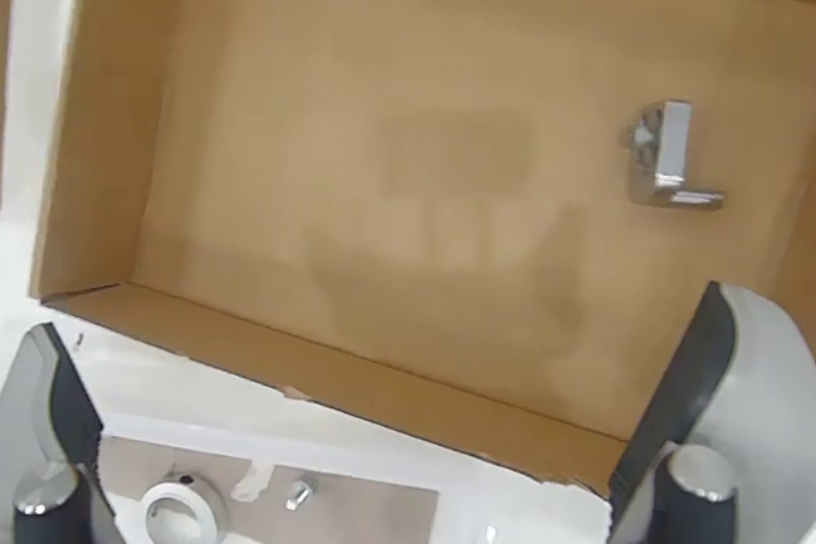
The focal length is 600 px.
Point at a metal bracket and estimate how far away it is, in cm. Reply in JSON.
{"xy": [670, 158], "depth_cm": 23.9}
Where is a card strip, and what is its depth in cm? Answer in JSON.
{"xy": [369, 527], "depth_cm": 31.5}
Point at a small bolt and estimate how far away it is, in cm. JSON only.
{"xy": [299, 490], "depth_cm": 32.1}
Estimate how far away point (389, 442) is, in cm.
30.7
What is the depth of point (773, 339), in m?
0.090
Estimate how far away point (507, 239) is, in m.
0.279
